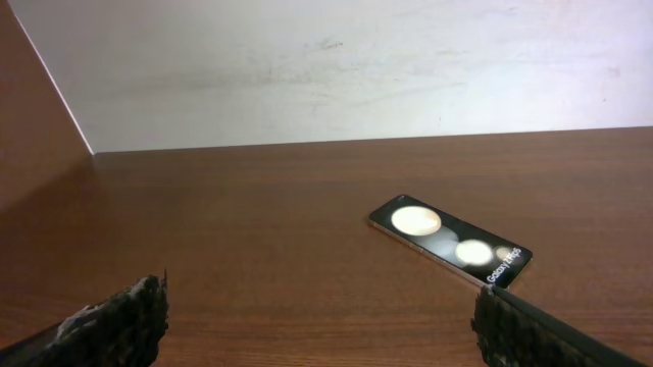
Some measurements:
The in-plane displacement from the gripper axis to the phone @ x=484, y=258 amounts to 6.3 inches right and 5.6 inches down.
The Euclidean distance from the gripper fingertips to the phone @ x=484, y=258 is 11.4 inches.
